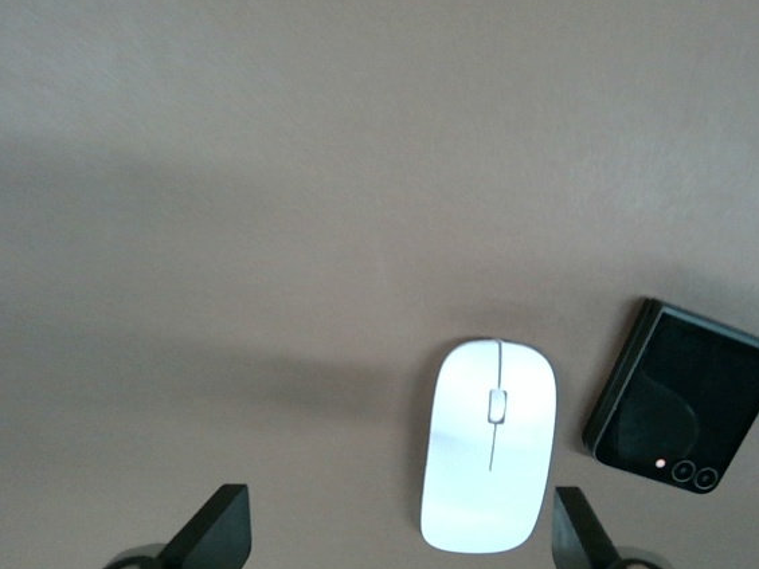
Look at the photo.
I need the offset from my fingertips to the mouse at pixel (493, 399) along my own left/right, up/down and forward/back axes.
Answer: 1 inch right; 1 inch up; 3 inches forward
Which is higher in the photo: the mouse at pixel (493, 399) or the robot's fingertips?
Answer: the mouse at pixel (493, 399)
